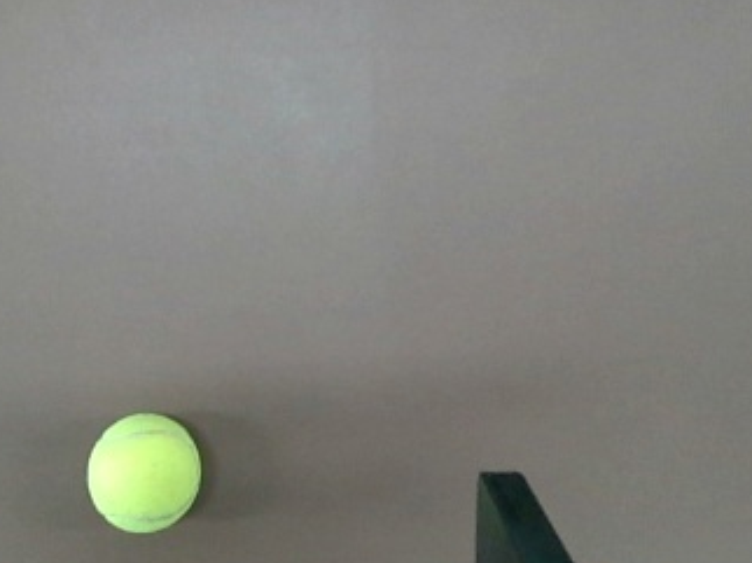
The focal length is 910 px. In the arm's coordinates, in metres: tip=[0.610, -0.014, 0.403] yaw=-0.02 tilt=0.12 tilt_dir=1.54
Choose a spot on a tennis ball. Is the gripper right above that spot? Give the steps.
Tennis ball: at (148, 461)
Going straight down, the gripper lands at: (255, 276)
Gap right in the image ≈ -0.062 m
Gap up in the image ≈ -0.099 m
Image right, in the arm's axes = (cos(yaw), sin(yaw)) = (cos(-0.02), sin(-0.02)) = (1.000, -0.020)
Image up, in the arm's axes = (-sin(yaw), cos(yaw)) = (0.020, 1.000)
Move = gap right × image right + gap up × image up = -0.062 × (1.000, -0.020) + (-0.099) × (0.020, 1.000) = (-0.064, -0.098) m
Goal = tip + move = (0.610, -0.014) + (-0.064, -0.098) = (0.546, -0.112) m
Distance to move = √((-0.064)² + (-0.098)²) = 0.117 m
Lined up (within 0.02 m)? 0.117 ≥ 0.02, so no
